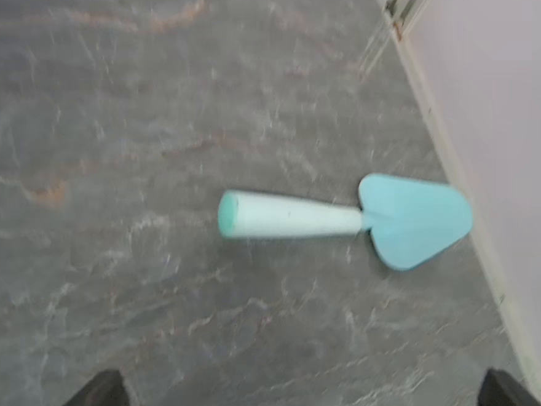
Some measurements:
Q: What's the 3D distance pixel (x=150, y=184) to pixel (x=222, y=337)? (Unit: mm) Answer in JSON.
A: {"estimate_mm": 102}
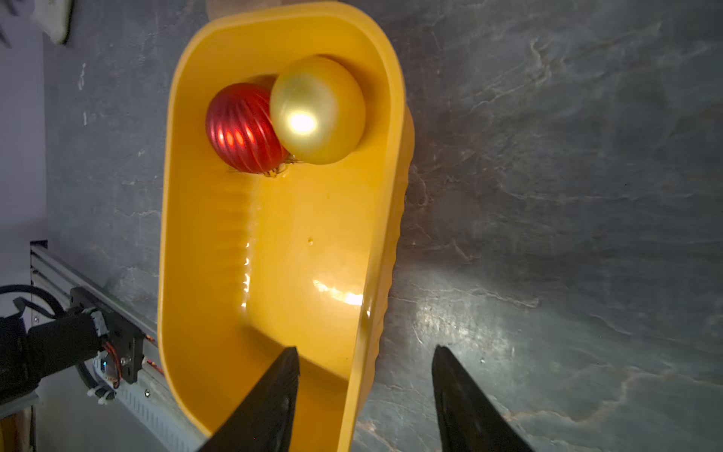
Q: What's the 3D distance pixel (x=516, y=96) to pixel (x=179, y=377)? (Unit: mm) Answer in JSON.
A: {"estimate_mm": 278}
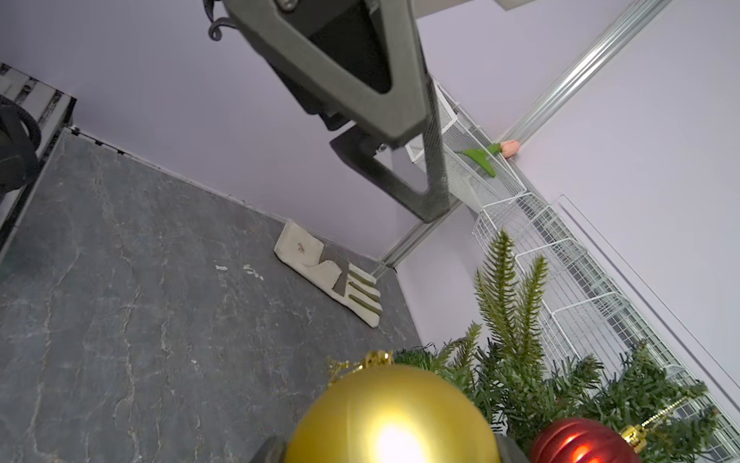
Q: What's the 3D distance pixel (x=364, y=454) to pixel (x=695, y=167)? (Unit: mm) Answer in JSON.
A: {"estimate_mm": 744}
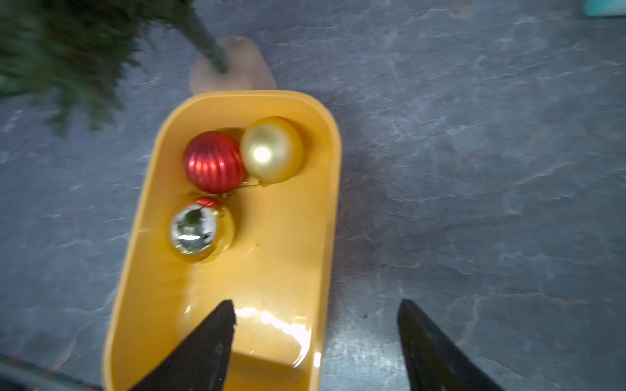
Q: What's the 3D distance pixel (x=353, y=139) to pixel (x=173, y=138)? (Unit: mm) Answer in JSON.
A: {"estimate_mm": 175}
